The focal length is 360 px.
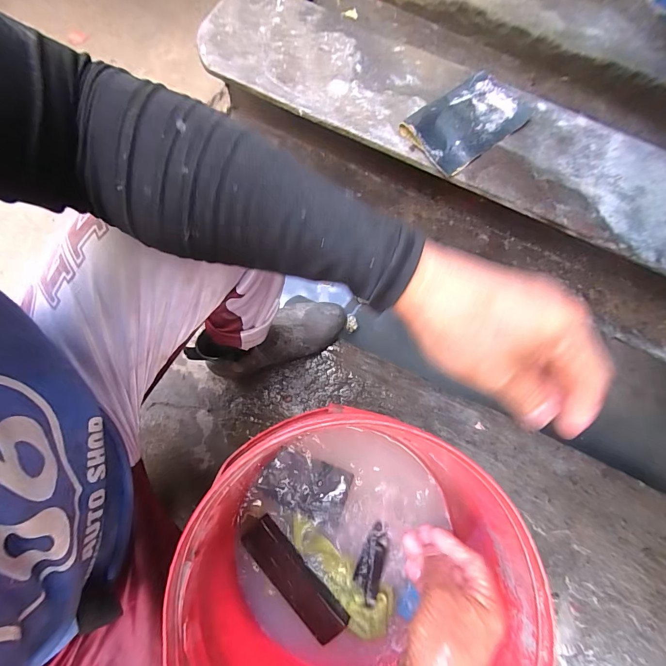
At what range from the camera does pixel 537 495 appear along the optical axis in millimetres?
652

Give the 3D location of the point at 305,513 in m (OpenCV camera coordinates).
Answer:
(-0.035, 0.232, 0.460)

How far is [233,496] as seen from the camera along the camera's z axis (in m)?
0.439

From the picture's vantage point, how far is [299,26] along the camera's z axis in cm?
35.4

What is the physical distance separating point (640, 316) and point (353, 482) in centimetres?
40.6

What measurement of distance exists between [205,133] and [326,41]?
0.805ft

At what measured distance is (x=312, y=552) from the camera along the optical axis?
442 millimetres

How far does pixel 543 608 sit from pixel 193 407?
582 millimetres

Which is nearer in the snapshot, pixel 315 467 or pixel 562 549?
pixel 315 467

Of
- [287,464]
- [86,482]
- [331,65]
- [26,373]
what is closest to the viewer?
[26,373]

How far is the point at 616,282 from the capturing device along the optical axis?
0.430 metres

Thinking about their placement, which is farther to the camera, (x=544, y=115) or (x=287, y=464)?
(x=287, y=464)

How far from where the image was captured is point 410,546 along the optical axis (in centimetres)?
36.9

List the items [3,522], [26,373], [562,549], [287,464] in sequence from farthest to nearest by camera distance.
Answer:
[562,549], [287,464], [26,373], [3,522]

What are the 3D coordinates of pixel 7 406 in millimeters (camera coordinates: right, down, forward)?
(-193, 44, 212)

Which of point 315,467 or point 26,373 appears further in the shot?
point 315,467

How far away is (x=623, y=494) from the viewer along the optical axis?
0.657 m

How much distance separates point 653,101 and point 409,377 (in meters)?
1.095

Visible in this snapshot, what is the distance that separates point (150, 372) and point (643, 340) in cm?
55.5

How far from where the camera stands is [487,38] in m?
1.016

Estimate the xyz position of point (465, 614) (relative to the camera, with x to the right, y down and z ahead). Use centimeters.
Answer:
(10.6, 22.6, 28.7)

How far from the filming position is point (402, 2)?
1.053 meters

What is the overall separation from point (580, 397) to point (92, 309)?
364mm
